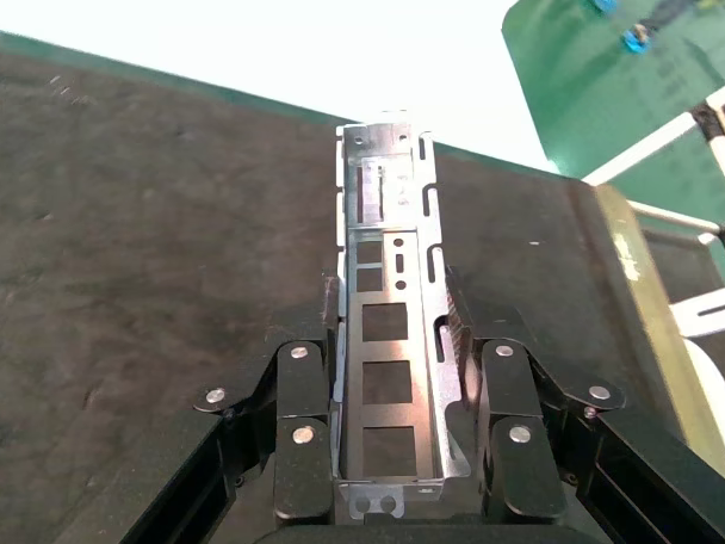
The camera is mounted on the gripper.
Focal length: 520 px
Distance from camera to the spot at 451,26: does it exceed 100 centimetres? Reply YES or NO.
NO.
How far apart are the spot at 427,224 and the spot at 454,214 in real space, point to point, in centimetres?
Estimated: 11.9 centimetres.
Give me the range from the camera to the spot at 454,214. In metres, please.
Roughly 0.289 metres.
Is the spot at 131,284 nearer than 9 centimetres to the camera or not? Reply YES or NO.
NO.
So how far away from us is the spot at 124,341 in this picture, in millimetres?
Looks like 173 millimetres.
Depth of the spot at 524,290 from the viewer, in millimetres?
Approximately 296 millimetres.
